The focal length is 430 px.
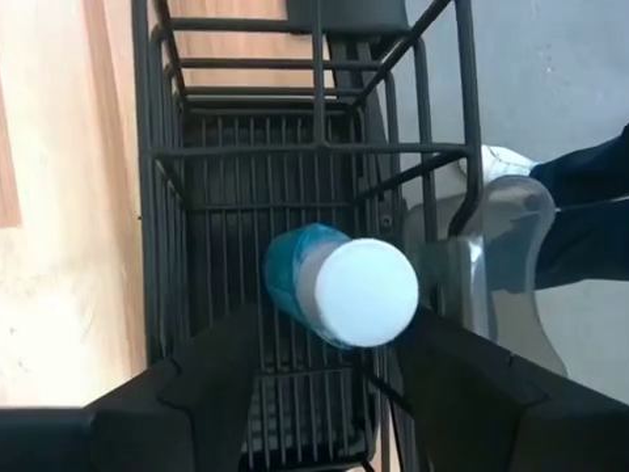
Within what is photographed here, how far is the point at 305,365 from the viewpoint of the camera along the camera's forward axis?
0.588ft

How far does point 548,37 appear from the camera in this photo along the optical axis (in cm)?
124.9

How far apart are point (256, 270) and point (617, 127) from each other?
1477mm

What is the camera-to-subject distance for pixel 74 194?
0.545ft

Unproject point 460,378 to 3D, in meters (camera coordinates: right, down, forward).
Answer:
(0.025, 0.025, 0.075)

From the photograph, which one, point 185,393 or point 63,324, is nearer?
point 185,393

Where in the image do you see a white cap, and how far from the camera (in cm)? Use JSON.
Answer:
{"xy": [366, 291], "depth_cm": 8.5}

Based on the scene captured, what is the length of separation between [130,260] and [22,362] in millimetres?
56

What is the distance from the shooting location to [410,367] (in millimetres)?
96

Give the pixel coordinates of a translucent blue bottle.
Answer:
(309, 268)

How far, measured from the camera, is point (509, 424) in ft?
0.203

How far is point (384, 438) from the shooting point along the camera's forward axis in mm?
188

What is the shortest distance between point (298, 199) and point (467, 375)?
0.125 meters

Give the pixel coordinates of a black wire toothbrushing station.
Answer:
(262, 197)

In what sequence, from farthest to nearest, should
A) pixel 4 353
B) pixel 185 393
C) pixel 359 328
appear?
pixel 4 353, pixel 359 328, pixel 185 393

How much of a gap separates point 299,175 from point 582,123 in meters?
1.354

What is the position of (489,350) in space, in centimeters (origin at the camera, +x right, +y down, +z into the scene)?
(3.2, 2.1, 7.8)

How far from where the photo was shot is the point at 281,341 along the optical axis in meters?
0.178

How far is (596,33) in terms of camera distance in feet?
4.250

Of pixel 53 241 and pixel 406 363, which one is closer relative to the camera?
pixel 406 363
